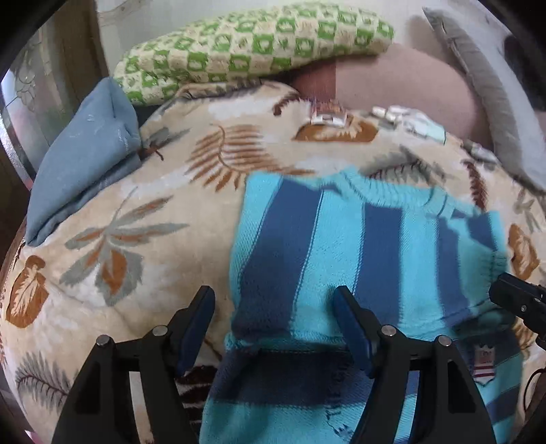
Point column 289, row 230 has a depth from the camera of 14.2 cm.
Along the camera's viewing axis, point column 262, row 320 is 9.7 cm out.
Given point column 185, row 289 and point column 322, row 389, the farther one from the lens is point column 185, row 289.
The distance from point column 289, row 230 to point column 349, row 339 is 8.2 cm.
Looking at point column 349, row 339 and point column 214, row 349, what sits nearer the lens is point column 349, row 339.
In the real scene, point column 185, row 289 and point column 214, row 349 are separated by 5.1 cm, point to point.
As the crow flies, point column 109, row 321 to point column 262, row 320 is 13.2 cm.
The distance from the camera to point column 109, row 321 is 12.0 cm.
